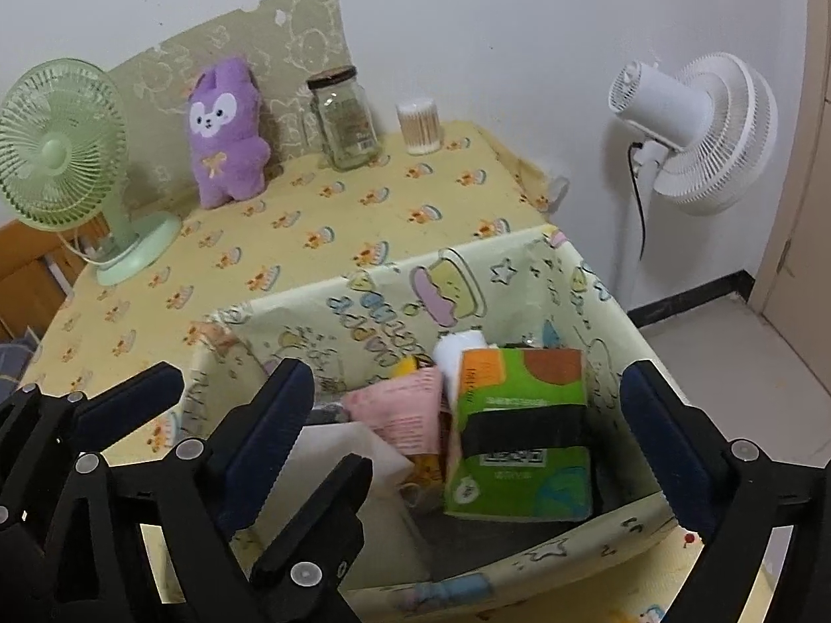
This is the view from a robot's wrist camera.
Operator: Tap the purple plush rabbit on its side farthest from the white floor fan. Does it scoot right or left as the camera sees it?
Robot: right
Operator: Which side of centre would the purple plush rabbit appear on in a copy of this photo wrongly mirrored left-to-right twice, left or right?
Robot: left
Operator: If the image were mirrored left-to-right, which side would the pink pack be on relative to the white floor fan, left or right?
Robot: right
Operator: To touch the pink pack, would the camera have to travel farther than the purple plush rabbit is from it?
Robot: no
